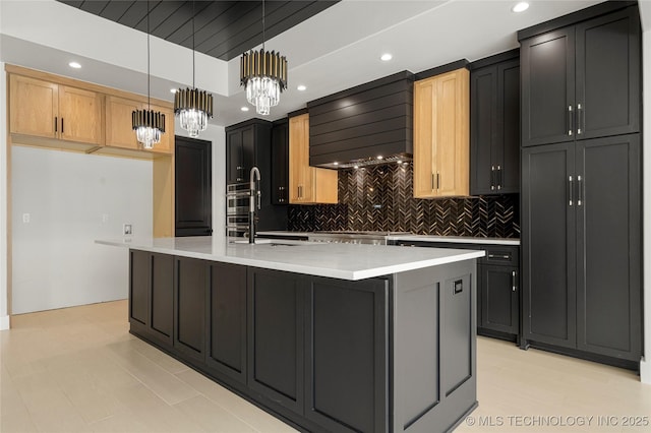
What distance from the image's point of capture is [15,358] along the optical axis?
2.99 m

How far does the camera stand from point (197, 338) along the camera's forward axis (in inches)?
106

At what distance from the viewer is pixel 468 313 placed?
213 centimetres

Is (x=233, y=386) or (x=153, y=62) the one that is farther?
(x=153, y=62)

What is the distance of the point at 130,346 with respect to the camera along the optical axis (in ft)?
10.8

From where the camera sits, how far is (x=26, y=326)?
391cm

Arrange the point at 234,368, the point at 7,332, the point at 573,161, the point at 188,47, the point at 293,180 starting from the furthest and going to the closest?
the point at 293,180 > the point at 188,47 > the point at 7,332 > the point at 573,161 > the point at 234,368

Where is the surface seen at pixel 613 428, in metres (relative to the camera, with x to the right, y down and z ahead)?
(1.51, 1.11, 1.97)

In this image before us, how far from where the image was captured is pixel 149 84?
433 centimetres

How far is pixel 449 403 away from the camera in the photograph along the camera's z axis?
195cm

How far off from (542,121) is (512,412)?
225cm

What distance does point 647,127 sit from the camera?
256 cm

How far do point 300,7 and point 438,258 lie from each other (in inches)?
109

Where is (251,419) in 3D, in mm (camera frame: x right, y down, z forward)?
(-403, 1109, 2064)

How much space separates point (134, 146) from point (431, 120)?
11.9ft

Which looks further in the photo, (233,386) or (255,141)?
(255,141)

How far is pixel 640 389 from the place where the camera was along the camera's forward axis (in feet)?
7.95

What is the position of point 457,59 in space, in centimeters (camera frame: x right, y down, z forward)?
(131, -156, 374)

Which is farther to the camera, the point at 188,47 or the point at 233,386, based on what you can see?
the point at 188,47

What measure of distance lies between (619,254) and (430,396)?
1945 millimetres

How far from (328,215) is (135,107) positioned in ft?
9.69

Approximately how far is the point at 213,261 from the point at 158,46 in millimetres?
2906

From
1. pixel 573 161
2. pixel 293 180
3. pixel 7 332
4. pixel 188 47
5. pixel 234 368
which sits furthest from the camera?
pixel 293 180
